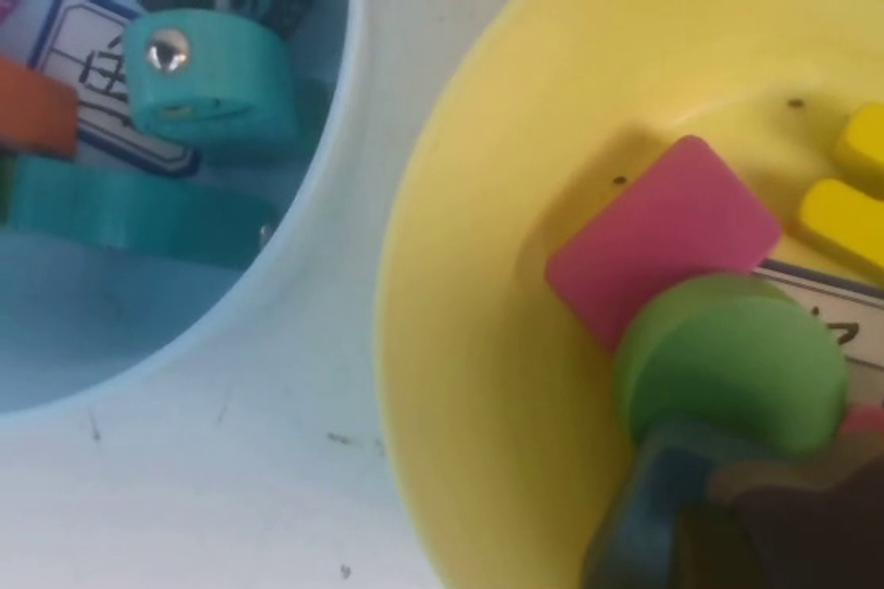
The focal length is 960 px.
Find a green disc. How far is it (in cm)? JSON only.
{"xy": [730, 365], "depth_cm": 14.1}
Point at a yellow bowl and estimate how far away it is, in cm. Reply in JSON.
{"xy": [476, 477], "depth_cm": 15.0}
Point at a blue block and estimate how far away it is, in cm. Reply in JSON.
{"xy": [651, 524], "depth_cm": 13.2}
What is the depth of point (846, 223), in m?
0.151
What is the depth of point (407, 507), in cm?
13.1
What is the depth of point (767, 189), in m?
0.160
